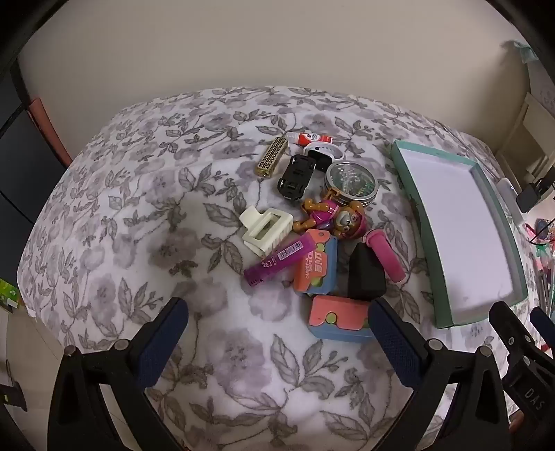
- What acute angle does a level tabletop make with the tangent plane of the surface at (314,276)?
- About 9°
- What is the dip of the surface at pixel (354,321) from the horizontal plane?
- About 4°
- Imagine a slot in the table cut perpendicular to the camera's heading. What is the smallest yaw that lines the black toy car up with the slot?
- About 67°
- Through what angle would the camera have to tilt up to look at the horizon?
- About 59°
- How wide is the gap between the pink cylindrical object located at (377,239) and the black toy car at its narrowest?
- About 0.09 m
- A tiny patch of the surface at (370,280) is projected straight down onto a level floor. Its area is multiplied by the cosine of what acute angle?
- About 5°
